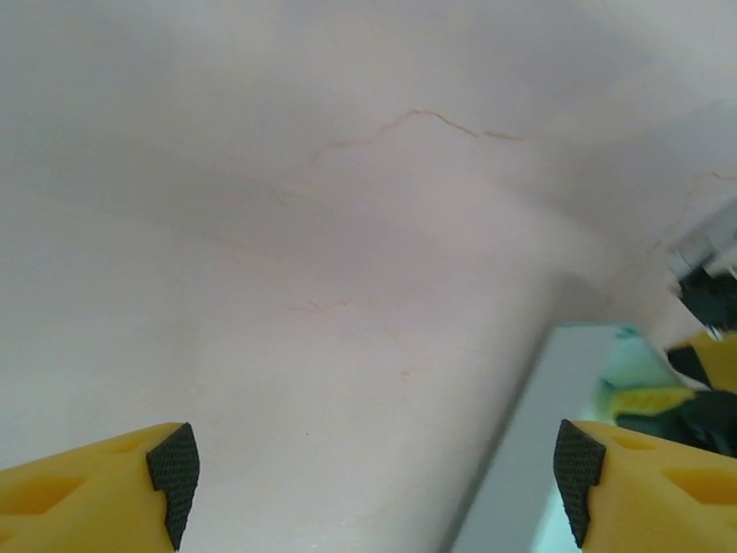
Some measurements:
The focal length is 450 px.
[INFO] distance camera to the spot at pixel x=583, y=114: 11.1 in
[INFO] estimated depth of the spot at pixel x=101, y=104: 6.6 in
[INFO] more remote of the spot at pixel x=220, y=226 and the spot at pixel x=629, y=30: the spot at pixel x=629, y=30
